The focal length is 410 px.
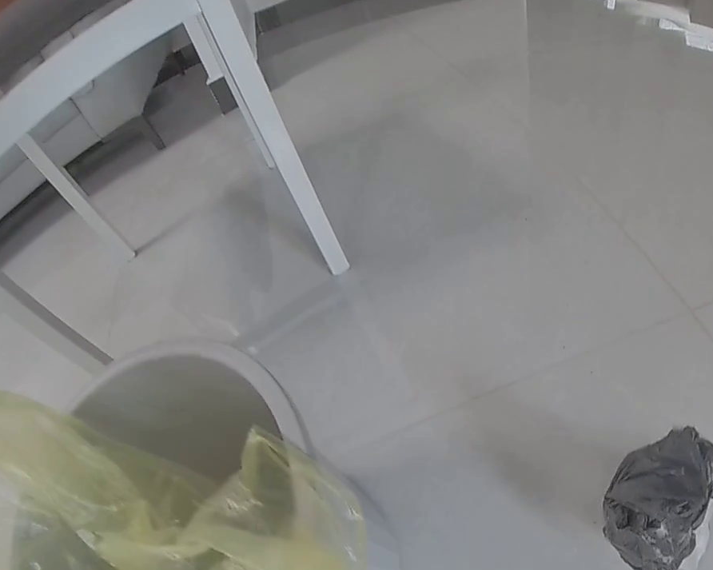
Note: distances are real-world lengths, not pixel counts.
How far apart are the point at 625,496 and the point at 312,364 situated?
0.383 metres

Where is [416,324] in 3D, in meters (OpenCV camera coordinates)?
(0.070, 0.045, 0.499)

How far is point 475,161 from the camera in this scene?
0.679 meters

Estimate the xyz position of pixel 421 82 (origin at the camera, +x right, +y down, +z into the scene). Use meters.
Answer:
(0.125, -0.459, 0.936)

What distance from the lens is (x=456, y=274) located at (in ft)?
1.742

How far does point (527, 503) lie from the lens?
0.323 metres

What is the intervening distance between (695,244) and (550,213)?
0.673ft

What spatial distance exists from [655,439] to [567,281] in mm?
219

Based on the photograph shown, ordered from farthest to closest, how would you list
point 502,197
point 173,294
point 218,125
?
point 218,125
point 173,294
point 502,197

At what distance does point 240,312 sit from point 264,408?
0.423 meters

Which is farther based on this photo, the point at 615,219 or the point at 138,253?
the point at 138,253

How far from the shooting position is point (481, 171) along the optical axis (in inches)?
25.91

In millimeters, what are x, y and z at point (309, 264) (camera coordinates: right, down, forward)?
(-68, -31, 633)

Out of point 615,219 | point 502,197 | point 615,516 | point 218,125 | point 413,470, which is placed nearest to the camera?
point 615,516

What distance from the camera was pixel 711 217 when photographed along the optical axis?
471 millimetres

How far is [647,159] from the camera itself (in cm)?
58.2

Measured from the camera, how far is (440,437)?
396 mm

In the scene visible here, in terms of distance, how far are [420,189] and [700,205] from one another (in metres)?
0.425

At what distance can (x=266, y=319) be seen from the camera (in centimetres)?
59.0

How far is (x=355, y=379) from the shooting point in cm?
47.8

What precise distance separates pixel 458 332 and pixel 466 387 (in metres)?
0.072

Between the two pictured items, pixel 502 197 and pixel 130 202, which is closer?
pixel 502 197

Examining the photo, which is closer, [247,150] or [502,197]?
[502,197]
